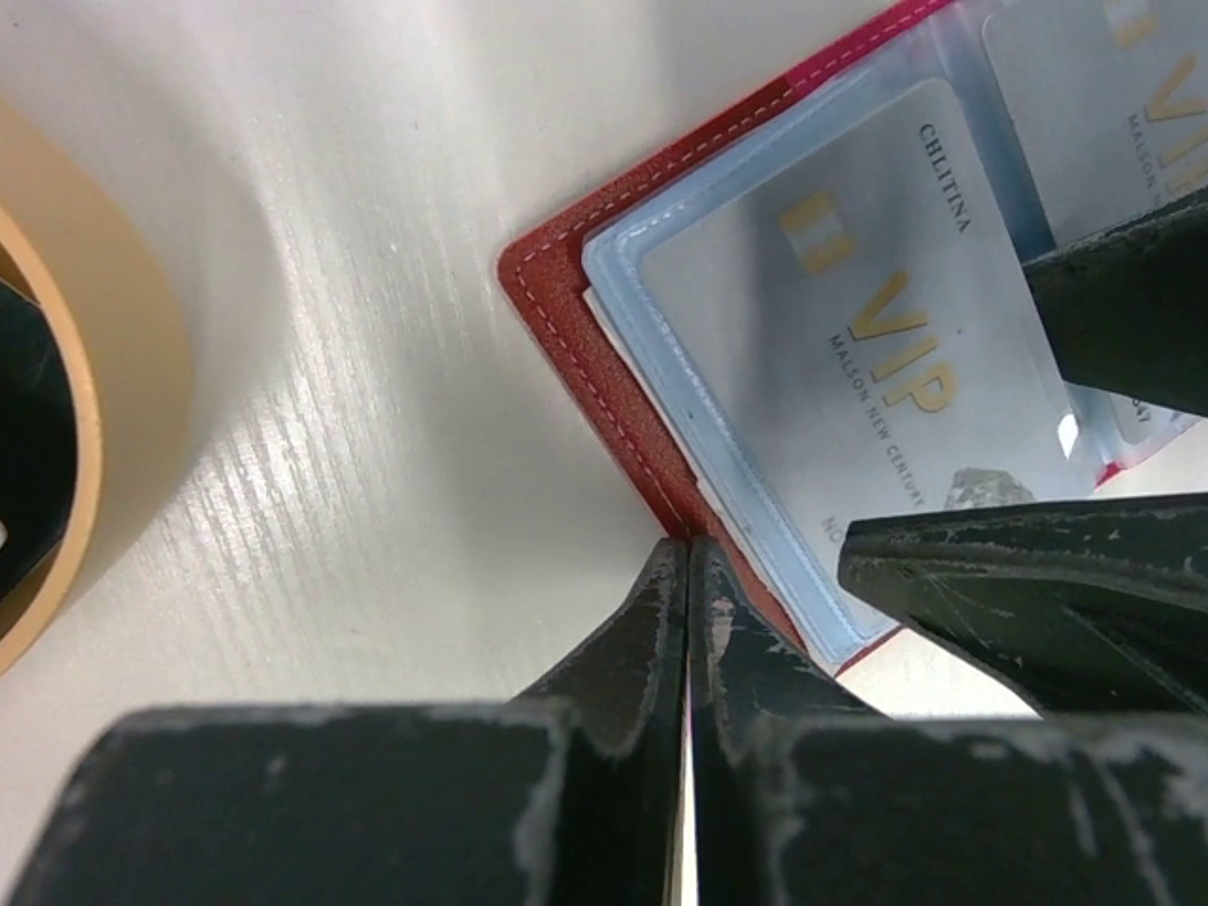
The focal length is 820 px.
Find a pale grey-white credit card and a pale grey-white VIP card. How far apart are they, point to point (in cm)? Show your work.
Pale grey-white credit card: at (838, 293), depth ≈ 13.1 cm
Pale grey-white VIP card: at (1156, 85), depth ≈ 14.1 cm
Difference across the image ≈ 6.9 cm
Depth difference = 14.1 - 13.1 = 1.0 cm
Distance = √(difference across the image² + depth difference²) = √(6.9² + 1.0²) = 7.0 cm
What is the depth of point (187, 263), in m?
0.118
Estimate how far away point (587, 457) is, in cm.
14.2
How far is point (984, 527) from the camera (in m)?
0.101
